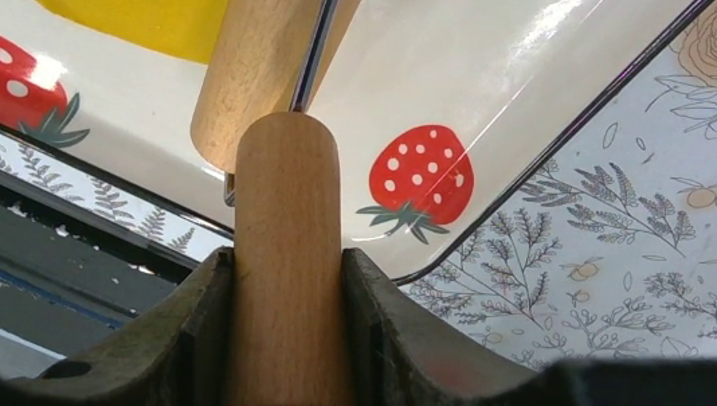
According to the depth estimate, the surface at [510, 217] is 285mm from the camera.
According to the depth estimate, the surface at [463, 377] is 72mm from the camera.
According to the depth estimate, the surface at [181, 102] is 250mm from the camera.
